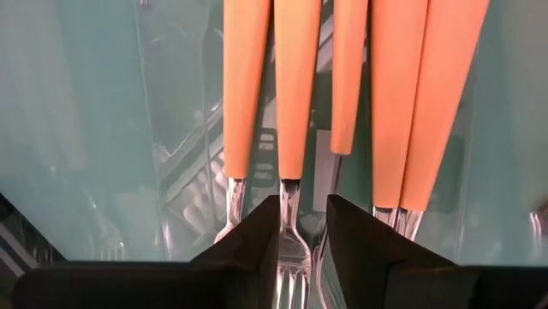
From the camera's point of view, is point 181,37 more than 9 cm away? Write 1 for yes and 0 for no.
1

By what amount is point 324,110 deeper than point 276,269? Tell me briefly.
Point 324,110 is 2.9 cm farther back.

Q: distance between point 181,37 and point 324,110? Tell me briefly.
Straight line: 7.4 cm.

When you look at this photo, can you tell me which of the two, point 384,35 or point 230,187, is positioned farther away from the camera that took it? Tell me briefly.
Point 230,187, I'd say.

